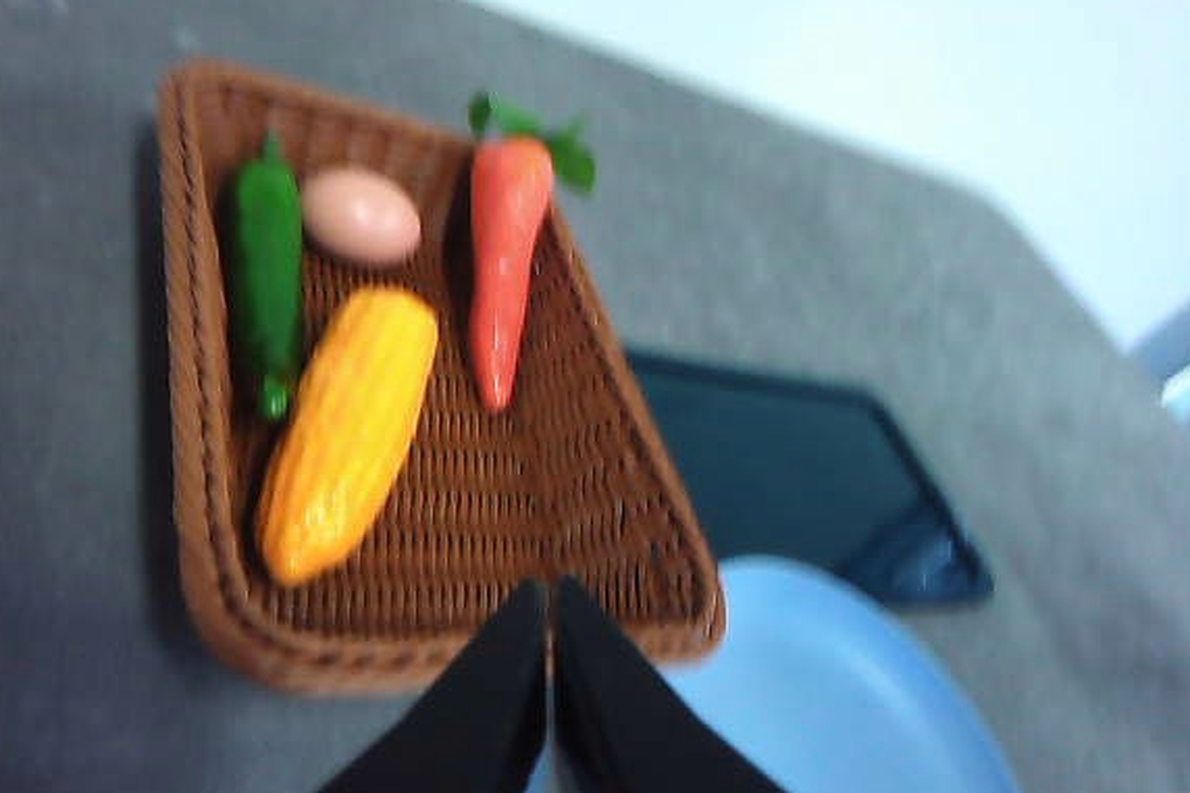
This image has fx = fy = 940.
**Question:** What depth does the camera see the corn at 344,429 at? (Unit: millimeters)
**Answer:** 330

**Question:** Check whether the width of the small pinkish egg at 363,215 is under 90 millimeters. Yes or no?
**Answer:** Yes

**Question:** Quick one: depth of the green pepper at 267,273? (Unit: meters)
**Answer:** 0.388

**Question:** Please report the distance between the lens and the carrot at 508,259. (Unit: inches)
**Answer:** 17.7

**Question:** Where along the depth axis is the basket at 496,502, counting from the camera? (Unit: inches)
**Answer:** 16.0

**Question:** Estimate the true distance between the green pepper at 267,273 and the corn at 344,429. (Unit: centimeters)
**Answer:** 9.5

